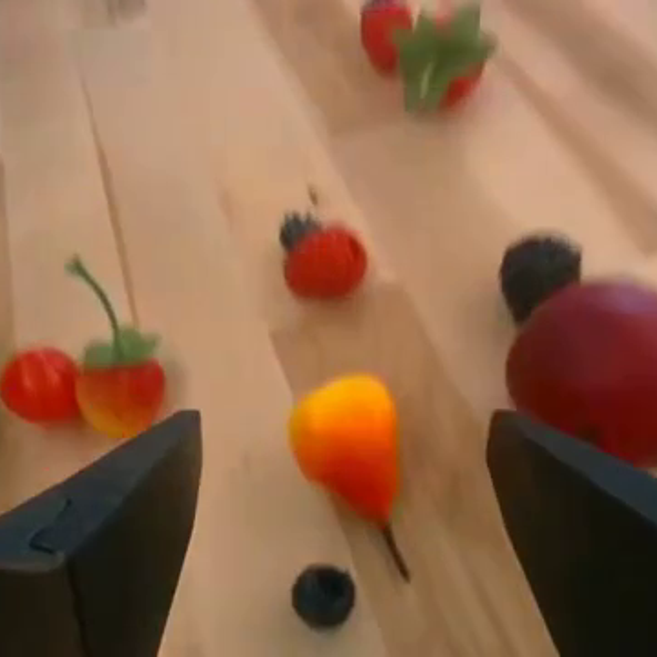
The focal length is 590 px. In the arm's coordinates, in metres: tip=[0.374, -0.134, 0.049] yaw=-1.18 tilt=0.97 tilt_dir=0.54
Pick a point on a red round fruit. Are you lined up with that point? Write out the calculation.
Red round fruit: pixel (615, 371)
Going straight down, the gripper lands at: (386, 524)
Gap right in the image ≈ 0.055 m
Gap up in the image ≈ 0.018 m
Image right, in the arm's axes = (cos(yaw), sin(yaw)) = (cos(-1.18), sin(-1.18)) = (0.381, -0.925)
Image up, in the arm's axes = (-sin(yaw), cos(yaw)) = (0.925, 0.381)
Move = gap right × image right + gap up × image up = 0.055 × (0.381, -0.925) + 0.018 × (0.925, 0.381) = (0.038, -0.044) m
Goal = tip + move = (0.374, -0.134) + (0.038, -0.044) = (0.412, -0.178) m
Distance to move = √(0.038² + (-0.044)²) = 0.058 m
Lined up (within 0.02 m)? 0.058 ≥ 0.02, so no
